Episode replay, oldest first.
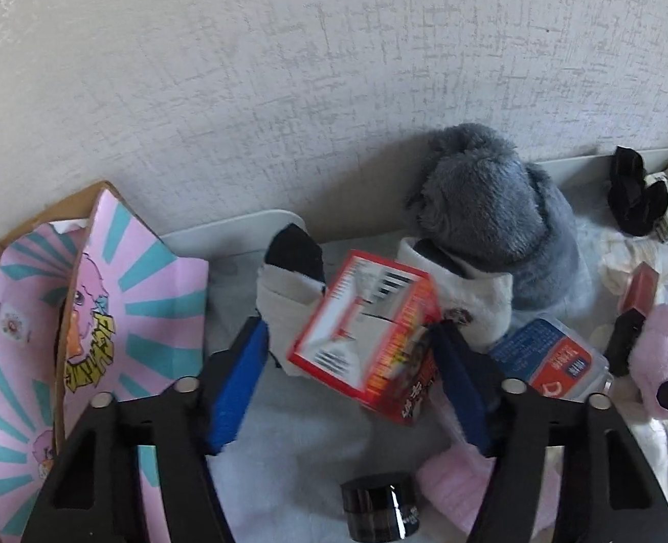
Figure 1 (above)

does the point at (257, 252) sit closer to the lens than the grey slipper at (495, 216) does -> No
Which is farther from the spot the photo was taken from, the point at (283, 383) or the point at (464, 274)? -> The point at (283, 383)
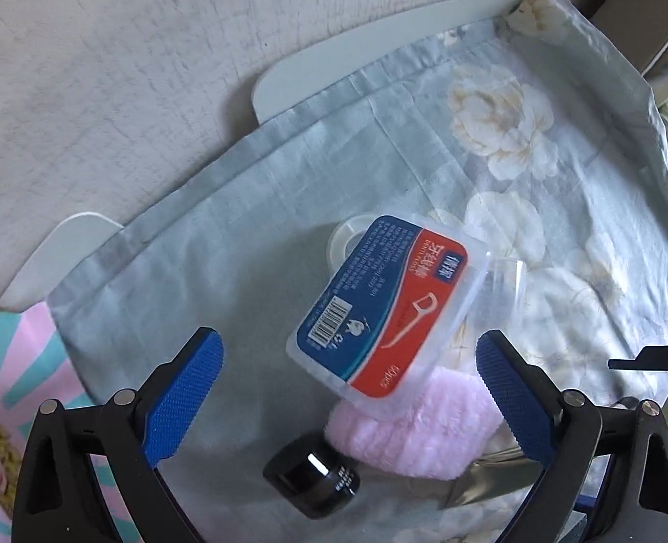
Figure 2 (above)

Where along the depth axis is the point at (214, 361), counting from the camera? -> 10.4 centimetres
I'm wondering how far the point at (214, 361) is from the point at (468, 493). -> 20.6 centimetres
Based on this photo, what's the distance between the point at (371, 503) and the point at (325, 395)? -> 8.9 centimetres
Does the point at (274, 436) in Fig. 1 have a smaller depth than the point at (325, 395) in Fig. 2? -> Yes
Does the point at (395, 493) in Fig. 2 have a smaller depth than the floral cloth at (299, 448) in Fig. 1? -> No
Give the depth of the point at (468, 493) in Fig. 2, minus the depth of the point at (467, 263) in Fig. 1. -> 2.6 centimetres
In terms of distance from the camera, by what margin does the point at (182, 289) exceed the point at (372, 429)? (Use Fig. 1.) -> 4.4 centimetres
